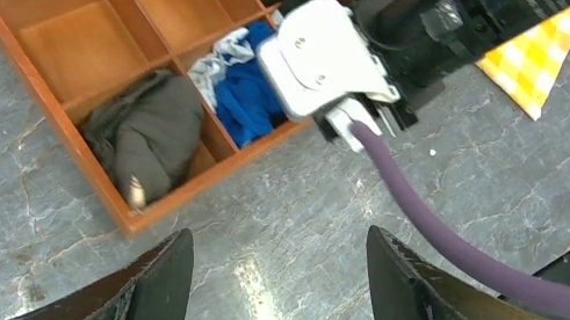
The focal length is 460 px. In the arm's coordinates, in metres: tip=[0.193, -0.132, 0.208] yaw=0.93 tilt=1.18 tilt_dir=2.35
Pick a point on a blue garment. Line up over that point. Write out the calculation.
Blue garment: pixel (247, 110)
Spot straight below the gripper: (186, 276)
Error right in the image ≈ 0.030 m
Error up in the image ≈ 0.112 m
Image right, in the arm's axes = (cos(yaw), sin(yaw)) = (cos(0.93), sin(0.93)) = (0.598, 0.802)
Image up, in the arm's axes = (-sin(yaw), cos(yaw)) = (-0.802, 0.598)
Move = error right × image right + error up × image up = 0.030 × (0.598, 0.802) + 0.112 × (-0.802, 0.598) = (-0.072, 0.091) m
Target = tip + move = (0.193, -0.132) + (-0.072, 0.091) = (0.121, -0.041) m
Length of the move = √((-0.072)² + 0.091²) = 0.116 m
Lined up before moving (within 0.02 m)? 0.116 ≥ 0.02, so no
